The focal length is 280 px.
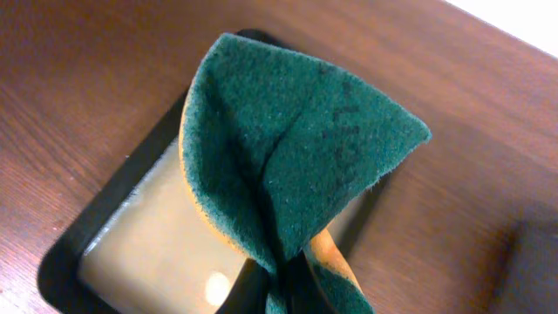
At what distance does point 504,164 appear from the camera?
293 mm

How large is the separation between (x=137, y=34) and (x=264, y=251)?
32.3cm

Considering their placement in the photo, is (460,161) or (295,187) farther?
(460,161)

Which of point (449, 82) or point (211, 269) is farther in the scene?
point (449, 82)

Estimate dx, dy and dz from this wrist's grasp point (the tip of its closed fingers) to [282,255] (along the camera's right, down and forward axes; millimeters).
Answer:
(2, -5, -13)

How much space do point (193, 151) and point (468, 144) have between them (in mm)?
310

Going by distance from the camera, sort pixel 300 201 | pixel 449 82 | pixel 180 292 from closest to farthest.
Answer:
pixel 300 201 < pixel 180 292 < pixel 449 82

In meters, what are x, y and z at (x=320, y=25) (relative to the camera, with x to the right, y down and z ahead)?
(0.049, -0.156, 0.334)

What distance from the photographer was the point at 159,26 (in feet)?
1.043

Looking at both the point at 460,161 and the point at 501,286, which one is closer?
the point at 501,286

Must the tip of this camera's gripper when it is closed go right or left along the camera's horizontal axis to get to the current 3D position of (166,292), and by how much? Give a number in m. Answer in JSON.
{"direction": "left", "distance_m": 0.092}

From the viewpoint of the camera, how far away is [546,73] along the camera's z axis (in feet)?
1.097

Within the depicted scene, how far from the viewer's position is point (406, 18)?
346 mm

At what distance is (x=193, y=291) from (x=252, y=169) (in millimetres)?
182

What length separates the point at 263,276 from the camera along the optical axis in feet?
0.236

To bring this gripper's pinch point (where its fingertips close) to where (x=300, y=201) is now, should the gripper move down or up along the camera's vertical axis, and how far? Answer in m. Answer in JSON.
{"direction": "up", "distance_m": 0.020}

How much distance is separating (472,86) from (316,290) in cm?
35.2

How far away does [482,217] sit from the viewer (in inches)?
10.78

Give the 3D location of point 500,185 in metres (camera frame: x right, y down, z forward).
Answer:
(0.225, 0.028, 0.286)

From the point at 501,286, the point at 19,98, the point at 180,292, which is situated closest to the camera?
the point at 180,292

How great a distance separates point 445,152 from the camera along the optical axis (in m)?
0.293

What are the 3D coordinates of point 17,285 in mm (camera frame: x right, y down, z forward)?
(-212, 103, 227)

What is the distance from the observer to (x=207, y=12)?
0.329 metres

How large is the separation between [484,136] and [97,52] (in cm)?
42.7

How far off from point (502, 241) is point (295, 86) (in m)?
0.284

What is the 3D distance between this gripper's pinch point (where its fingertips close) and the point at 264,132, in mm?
43

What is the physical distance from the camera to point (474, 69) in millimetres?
329
